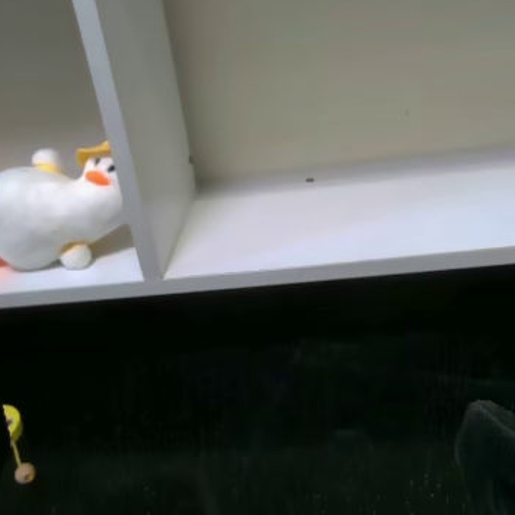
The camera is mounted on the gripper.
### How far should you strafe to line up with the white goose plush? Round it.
13cm to the left.

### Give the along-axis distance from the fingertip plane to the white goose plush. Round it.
23cm.

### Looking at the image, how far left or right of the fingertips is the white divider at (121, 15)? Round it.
7cm to the left.

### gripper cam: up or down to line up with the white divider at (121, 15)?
Up.

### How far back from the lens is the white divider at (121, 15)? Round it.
29cm.

